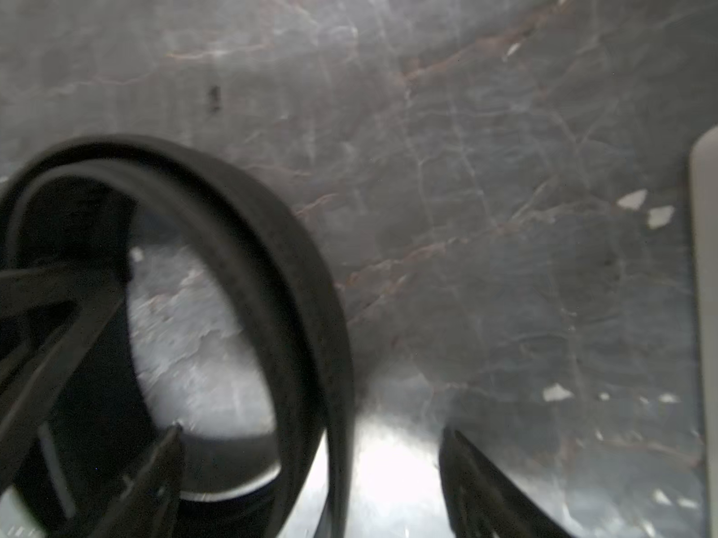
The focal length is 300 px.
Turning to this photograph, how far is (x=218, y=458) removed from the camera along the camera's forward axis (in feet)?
0.38

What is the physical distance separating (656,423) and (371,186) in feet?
0.33

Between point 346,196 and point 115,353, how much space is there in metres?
0.11

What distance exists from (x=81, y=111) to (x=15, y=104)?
3.6cm

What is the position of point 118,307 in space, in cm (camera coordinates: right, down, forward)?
(-10.0, 1.5, 11.3)

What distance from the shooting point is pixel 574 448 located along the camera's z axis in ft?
0.32

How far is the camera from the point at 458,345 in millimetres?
100

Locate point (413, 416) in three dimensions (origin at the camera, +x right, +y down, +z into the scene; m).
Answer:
(0.017, 0.046, 0.104)

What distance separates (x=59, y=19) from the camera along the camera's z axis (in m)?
0.10

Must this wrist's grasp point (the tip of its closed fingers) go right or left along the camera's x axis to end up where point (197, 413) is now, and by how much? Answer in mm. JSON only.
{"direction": "left", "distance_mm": 53}

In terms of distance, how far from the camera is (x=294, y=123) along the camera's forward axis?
0.326 feet

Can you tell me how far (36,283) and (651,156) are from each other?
0.18 m

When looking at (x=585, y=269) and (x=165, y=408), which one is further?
(x=165, y=408)

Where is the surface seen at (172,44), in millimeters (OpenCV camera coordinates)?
(-68, -76, 101)

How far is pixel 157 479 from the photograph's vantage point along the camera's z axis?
64mm

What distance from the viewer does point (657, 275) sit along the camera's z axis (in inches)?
3.63

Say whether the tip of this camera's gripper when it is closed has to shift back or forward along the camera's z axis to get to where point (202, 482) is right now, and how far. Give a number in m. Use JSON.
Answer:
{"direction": "forward", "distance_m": 0.023}

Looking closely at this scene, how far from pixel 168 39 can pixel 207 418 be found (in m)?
0.14

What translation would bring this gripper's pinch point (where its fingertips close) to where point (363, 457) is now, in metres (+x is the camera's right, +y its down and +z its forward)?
(0.013, 0.011, 0.013)

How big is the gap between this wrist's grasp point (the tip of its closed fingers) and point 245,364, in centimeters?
3.9

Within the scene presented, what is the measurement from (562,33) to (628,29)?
1.5 centimetres

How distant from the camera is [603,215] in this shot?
92mm

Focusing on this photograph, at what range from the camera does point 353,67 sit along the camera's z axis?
0.10m
